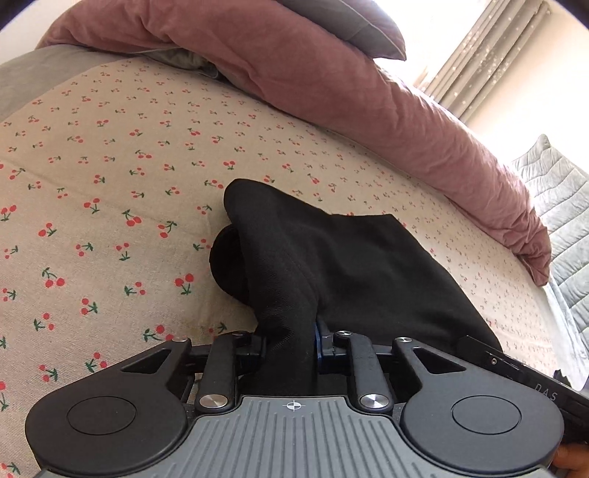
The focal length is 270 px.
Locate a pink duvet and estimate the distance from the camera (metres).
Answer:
(350,92), 0.400 metres

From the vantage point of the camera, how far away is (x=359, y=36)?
412 mm

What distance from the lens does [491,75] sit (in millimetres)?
1585

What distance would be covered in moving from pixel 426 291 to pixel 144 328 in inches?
8.62

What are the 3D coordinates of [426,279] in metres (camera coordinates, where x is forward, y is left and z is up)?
(0.230, -0.119, -0.023)

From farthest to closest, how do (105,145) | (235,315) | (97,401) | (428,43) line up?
(428,43) > (105,145) > (235,315) > (97,401)

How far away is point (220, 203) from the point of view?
0.230 m

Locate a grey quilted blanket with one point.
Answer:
(563, 221)

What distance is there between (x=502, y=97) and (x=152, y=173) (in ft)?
9.160

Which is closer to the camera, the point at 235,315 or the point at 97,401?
the point at 97,401

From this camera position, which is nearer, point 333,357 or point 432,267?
point 333,357

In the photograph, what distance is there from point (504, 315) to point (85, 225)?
0.608 metres

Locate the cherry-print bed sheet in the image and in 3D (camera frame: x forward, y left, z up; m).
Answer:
[110,191], at (0.177, 0.146, 0.049)

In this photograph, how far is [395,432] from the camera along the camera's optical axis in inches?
1.84

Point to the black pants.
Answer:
[350,265]

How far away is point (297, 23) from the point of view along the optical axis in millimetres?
345

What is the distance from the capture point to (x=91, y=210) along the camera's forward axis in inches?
6.25

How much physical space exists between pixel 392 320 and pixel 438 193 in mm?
562

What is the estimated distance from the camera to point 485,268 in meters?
0.484

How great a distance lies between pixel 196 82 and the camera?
369mm

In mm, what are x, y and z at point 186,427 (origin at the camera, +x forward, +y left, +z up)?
(49, 25, -39)
